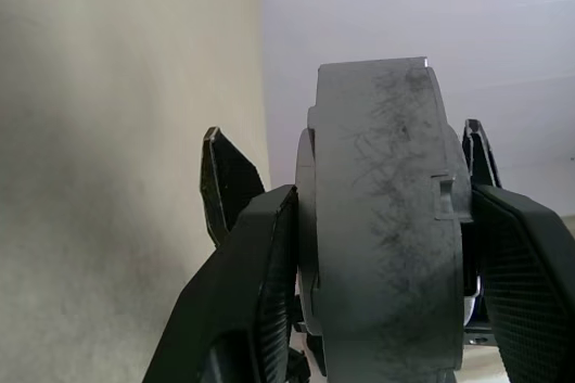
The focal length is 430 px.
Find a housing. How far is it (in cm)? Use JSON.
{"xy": [385, 225], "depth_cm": 8.5}
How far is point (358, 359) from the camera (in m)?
0.09
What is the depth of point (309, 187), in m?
0.10
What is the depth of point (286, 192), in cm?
9.8
